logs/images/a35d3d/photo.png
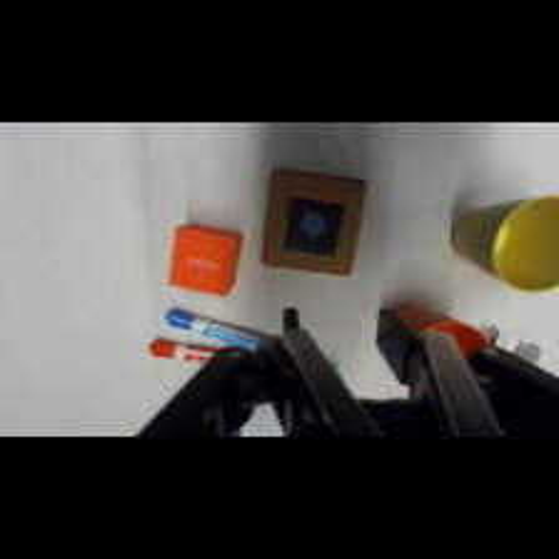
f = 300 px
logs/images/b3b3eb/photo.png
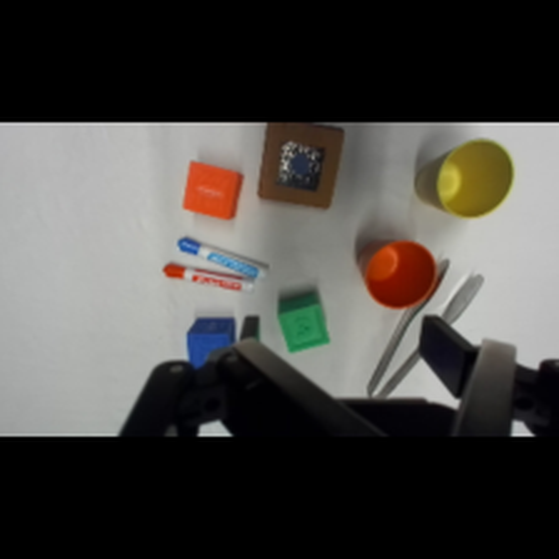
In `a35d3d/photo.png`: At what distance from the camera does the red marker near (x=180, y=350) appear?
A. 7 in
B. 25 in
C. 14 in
C
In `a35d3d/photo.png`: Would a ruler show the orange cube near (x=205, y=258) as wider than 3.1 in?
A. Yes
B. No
B
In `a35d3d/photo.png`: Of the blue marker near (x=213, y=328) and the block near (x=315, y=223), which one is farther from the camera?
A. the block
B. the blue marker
B
